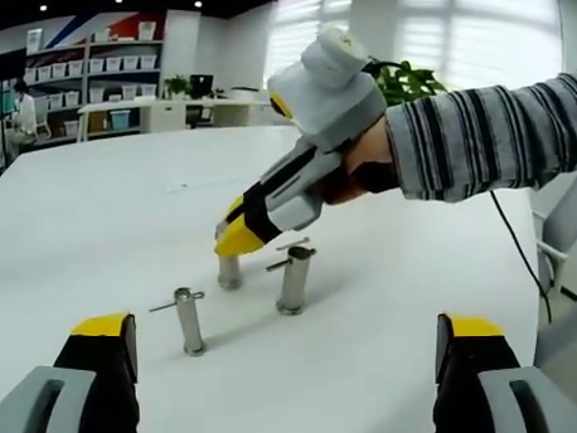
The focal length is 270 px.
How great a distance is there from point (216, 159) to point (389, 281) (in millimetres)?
525

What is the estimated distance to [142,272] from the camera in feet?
0.83

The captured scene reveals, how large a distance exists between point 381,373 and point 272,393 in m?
0.09

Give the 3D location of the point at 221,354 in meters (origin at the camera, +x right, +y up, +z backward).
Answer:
(-0.052, -0.108, -0.185)

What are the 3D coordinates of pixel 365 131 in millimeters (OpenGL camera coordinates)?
(57, 61, -183)

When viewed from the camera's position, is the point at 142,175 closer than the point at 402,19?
Yes

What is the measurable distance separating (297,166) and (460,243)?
0.34 metres

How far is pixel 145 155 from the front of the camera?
629 millimetres

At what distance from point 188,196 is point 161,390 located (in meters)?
0.34

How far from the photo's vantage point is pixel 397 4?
2.03m

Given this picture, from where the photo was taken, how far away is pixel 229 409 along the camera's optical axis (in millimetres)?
143

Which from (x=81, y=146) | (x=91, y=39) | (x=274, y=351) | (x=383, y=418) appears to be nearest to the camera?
(x=383, y=418)

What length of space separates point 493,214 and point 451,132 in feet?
1.86

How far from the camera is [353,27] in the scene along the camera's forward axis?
8.335 feet

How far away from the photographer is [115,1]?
299.9 cm

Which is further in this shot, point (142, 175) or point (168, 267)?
point (142, 175)

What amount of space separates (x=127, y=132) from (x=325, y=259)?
4.59 meters

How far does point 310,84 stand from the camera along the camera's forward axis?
163mm

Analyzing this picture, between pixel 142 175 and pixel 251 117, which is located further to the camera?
pixel 251 117

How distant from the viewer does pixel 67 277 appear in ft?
0.69

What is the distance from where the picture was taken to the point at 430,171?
17.6cm

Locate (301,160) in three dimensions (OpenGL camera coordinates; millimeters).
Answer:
(12, 49, -229)

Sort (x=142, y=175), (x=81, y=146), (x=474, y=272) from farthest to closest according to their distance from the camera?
(x=81, y=146) > (x=142, y=175) > (x=474, y=272)
